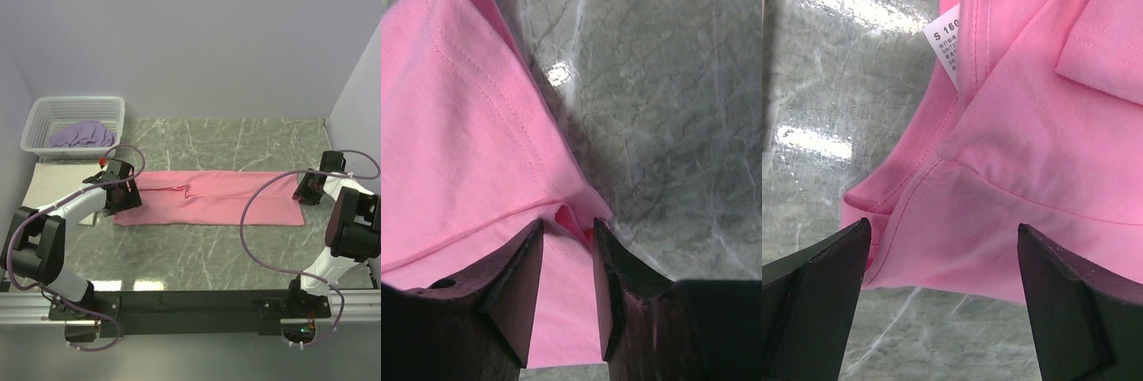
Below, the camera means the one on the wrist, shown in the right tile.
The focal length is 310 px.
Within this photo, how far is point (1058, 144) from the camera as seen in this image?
0.148 m

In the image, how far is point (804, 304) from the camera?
0.087 meters

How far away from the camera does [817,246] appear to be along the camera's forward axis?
109 millimetres

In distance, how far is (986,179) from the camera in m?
0.150

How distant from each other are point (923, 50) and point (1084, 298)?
4.85 inches

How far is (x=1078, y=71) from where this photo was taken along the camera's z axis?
134mm

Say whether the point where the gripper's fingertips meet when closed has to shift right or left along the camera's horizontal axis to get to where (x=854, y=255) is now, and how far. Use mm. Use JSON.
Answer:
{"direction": "left", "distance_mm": 36}

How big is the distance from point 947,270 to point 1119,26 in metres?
0.142

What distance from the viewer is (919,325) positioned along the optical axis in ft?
0.678

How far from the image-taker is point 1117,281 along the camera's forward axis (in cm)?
7.9

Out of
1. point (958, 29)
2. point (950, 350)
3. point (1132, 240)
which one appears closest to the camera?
point (958, 29)

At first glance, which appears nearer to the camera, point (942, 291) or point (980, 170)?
point (980, 170)

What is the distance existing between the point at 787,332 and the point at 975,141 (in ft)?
0.329

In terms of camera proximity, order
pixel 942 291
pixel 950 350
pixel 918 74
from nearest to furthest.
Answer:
pixel 918 74, pixel 942 291, pixel 950 350

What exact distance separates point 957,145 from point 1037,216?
59mm

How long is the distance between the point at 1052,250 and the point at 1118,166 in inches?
3.13

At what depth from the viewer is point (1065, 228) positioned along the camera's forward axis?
168 mm

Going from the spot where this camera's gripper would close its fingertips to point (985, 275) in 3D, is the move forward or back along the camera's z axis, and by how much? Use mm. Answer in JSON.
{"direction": "forward", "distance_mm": 30}

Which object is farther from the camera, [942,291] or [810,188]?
[942,291]

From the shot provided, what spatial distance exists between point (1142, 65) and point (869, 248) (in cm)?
15.0

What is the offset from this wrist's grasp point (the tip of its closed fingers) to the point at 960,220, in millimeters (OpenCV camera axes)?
(8, -3, 10)

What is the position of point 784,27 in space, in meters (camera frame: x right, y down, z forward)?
(-0.073, -0.071, 0.135)

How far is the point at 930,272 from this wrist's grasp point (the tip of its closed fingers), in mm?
35

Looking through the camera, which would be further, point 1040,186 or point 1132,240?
point 1132,240

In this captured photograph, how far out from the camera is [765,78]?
142mm

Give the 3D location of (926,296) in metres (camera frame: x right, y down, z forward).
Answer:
(-0.016, 0.068, 0.198)

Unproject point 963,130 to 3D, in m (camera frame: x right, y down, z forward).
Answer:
(0.005, -0.026, 0.138)
